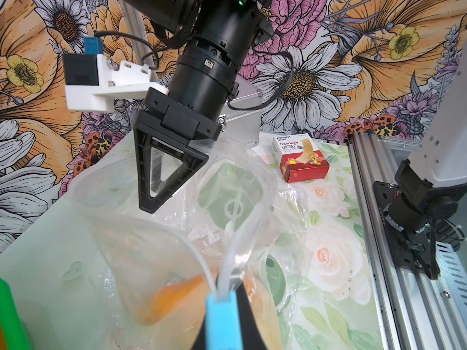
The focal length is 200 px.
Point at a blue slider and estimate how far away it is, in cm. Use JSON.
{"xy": [224, 338], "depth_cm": 5.9}
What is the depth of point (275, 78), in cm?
61.6
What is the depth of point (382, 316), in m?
0.320
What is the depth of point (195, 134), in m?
0.175
